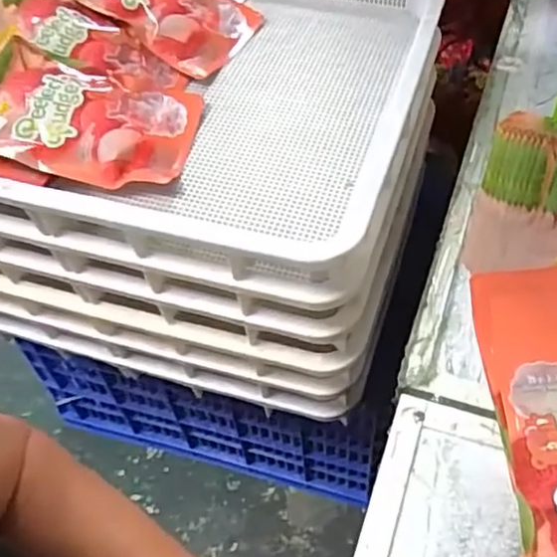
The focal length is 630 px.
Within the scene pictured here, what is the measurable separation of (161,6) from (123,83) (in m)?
0.125

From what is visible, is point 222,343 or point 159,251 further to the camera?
point 222,343

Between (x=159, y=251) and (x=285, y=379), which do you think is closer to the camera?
(x=159, y=251)

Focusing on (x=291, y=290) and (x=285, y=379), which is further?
(x=285, y=379)

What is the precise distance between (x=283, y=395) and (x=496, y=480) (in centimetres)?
30.1

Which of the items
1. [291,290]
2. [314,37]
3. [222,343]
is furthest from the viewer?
[314,37]

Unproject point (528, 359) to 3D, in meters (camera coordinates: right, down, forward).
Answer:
(0.236, 0.074, 0.582)

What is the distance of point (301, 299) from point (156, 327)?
219 millimetres

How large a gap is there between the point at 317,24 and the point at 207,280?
0.411m

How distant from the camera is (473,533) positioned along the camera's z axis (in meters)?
0.516

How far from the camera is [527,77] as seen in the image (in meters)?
0.878

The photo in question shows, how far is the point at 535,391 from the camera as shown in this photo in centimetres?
56.7

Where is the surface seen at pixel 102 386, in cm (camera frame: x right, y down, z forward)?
(-29.9, 18.1, 113.6)

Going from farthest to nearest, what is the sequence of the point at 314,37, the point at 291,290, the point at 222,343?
the point at 314,37, the point at 222,343, the point at 291,290

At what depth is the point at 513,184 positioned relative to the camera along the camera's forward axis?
60.0 centimetres

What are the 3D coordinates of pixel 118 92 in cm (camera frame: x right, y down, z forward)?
(-17.2, -20.4, 69.1)

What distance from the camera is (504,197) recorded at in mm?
608

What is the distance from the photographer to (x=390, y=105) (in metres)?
0.670

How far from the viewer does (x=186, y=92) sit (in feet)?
2.431

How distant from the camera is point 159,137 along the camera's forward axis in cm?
67.8

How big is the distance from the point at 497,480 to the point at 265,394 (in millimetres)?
326

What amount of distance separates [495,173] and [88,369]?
0.777m

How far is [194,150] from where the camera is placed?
2.249 feet
